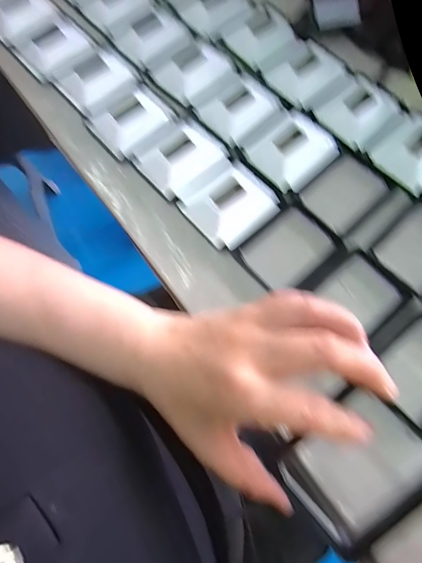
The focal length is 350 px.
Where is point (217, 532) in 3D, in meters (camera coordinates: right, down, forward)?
(0.006, 0.218, 0.309)

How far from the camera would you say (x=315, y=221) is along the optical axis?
322mm

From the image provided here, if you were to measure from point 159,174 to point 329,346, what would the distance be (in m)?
0.23

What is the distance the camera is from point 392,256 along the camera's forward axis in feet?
1.00

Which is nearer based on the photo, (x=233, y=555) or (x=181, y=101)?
(x=233, y=555)

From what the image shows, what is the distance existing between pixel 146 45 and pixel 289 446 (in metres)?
0.41

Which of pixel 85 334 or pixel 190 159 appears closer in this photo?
pixel 85 334

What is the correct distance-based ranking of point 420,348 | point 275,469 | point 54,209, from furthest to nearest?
point 54,209 → point 420,348 → point 275,469

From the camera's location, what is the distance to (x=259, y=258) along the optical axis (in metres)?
0.31

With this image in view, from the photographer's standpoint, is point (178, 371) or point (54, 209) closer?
point (178, 371)

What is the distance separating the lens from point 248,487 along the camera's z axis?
0.19 m

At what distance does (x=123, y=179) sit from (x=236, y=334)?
0.23 metres

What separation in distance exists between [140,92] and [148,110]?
0.03 meters

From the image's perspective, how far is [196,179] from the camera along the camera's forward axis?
329 millimetres

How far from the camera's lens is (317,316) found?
0.18 m

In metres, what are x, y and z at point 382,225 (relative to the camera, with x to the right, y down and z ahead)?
(0.153, -0.050, 0.316)

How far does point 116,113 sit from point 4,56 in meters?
0.33

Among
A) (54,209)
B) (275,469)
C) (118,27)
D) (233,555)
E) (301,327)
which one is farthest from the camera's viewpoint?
(54,209)

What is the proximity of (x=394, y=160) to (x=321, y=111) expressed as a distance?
0.09m

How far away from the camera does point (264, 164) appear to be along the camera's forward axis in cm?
33.0

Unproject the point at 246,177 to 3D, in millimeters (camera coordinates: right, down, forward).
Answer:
(33, -96, 329)

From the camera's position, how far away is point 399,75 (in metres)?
0.37

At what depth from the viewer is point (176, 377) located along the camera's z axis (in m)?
0.20
